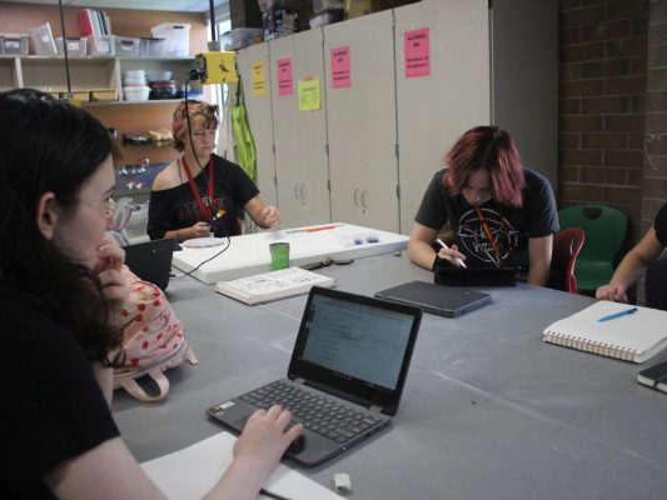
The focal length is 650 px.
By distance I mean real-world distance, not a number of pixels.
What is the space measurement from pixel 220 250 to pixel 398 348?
1457 mm

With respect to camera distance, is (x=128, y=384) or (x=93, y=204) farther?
(x=128, y=384)

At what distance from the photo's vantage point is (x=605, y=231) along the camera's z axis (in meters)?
3.19

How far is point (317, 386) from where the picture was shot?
1.28m

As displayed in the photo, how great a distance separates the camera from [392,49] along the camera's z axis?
3.57 meters

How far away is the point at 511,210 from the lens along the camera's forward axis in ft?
7.81

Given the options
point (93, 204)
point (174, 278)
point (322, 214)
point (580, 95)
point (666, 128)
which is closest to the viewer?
point (93, 204)

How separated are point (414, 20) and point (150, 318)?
2.55 metres

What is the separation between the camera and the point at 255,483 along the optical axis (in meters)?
0.95

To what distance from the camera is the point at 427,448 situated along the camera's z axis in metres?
1.07

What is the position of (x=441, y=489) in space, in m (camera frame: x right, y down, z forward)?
(0.16, 0.35, 0.95)

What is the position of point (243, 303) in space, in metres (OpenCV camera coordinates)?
(-0.27, 0.16, 1.95)

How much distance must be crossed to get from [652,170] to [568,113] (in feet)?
2.23

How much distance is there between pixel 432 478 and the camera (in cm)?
98

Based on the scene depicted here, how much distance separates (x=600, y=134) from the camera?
3.28m

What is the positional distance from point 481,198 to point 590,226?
1132mm

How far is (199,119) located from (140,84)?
9.34 ft

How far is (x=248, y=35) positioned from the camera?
16.4 feet

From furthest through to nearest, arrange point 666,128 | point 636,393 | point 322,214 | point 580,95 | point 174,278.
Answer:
point 322,214, point 580,95, point 666,128, point 174,278, point 636,393

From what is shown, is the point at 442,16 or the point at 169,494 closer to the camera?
the point at 169,494

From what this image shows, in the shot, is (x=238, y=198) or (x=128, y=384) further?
(x=238, y=198)

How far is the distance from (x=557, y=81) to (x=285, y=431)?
2.87m

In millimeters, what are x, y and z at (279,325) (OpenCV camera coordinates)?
(-142, 200, 1730)
